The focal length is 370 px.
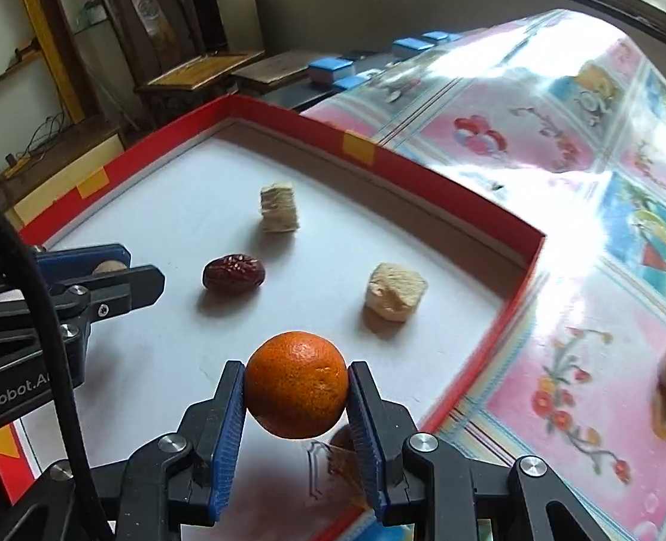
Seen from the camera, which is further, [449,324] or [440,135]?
[440,135]

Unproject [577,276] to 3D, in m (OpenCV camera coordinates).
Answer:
(0.149, 0.002, 0.189)

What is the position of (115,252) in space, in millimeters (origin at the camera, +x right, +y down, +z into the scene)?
(-104, -9, 155)

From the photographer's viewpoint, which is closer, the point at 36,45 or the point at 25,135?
the point at 36,45

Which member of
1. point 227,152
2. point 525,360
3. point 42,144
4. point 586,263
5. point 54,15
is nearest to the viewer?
point 525,360

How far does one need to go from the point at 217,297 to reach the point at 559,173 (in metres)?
0.27

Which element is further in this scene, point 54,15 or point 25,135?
point 25,135

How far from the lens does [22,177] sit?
125.4cm

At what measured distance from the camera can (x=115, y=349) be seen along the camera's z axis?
0.531ft

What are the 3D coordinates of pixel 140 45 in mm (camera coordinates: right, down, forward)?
(-796, -994, 1221)

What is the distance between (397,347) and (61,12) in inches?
77.59

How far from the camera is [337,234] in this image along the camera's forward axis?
0.674ft

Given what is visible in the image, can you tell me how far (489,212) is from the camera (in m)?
0.18

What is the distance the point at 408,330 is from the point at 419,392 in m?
0.03

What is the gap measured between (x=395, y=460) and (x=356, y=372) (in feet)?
0.13

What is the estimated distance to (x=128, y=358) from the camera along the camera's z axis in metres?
0.16

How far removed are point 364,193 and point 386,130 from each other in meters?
0.08

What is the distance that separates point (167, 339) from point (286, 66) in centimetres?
133.1

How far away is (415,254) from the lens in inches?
7.71

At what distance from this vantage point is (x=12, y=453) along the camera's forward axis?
109mm

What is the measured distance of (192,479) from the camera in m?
0.07

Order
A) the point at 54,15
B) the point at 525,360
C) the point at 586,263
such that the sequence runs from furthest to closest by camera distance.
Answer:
the point at 54,15, the point at 586,263, the point at 525,360

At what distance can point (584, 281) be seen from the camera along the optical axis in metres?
0.19
